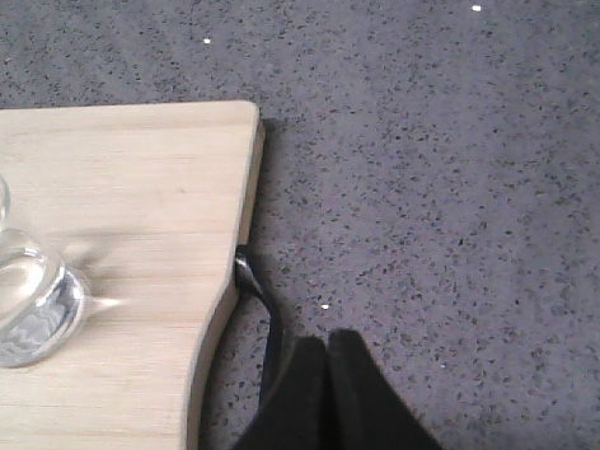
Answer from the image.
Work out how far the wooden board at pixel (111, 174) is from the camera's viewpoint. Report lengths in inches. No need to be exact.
11 inches
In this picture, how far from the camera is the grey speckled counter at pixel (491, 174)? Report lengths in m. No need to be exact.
0.27 metres
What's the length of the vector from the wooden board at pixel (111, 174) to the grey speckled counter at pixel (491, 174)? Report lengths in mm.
168 millimetres
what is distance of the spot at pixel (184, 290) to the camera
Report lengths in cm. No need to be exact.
24 centimetres
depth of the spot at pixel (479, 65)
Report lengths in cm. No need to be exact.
31 centimetres
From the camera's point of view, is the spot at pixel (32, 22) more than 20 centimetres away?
yes
